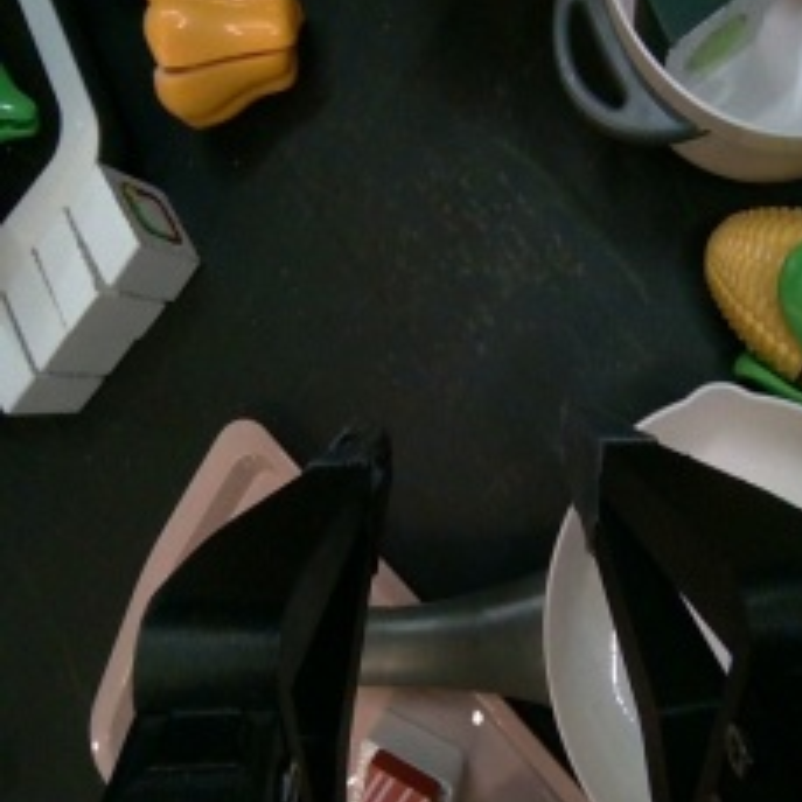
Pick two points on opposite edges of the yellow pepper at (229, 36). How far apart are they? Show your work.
True span ~ 6.2 cm
Edges: (145, 36), (295, 36)
Span in pixels = 295 - 145 = 150 px
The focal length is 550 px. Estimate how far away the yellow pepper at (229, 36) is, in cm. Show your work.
Distance from the camera = focal length * true span / span in pixels = 550 * 6.2 / 150 = 22.7 cm
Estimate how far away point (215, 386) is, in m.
0.26
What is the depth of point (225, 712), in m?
0.07
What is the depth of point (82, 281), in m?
0.24
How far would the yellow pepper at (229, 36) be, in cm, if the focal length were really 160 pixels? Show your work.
Distance from the camera = focal length * true span / span in pixels = 160 * 6.2 / 150 = 6.6 cm
